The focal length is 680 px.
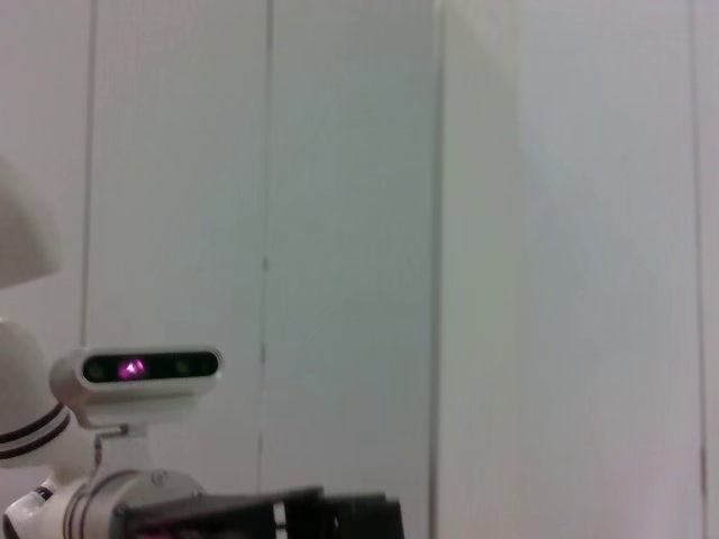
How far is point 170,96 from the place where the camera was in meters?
1.34

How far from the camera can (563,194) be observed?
0.87m

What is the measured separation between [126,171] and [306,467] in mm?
683

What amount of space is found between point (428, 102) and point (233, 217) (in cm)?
45.0

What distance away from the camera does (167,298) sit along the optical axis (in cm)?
134.2

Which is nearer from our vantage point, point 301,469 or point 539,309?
point 539,309

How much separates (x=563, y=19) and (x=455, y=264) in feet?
1.63

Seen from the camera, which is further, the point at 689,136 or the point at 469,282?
the point at 469,282

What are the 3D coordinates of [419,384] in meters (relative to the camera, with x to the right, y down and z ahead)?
(0.105, 0.225, 1.357)

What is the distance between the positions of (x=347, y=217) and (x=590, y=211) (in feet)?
2.03

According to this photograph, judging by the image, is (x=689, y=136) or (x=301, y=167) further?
(x=301, y=167)

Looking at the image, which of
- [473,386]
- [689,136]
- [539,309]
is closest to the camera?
[689,136]

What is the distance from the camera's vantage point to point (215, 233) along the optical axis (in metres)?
1.34

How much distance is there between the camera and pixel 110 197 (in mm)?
1337

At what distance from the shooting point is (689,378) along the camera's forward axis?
0.65m

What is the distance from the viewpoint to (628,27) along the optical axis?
750mm

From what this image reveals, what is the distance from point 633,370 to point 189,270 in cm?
88.6

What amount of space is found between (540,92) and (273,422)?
80.7 cm

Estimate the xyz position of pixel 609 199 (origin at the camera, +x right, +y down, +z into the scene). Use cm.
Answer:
(27.5, -8.3, 77.7)

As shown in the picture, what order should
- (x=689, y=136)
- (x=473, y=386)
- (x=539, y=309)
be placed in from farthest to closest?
(x=473, y=386), (x=539, y=309), (x=689, y=136)

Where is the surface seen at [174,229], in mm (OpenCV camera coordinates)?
(-378, -84, 1339)

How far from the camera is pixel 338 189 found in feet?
4.42

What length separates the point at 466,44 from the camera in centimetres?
122.7
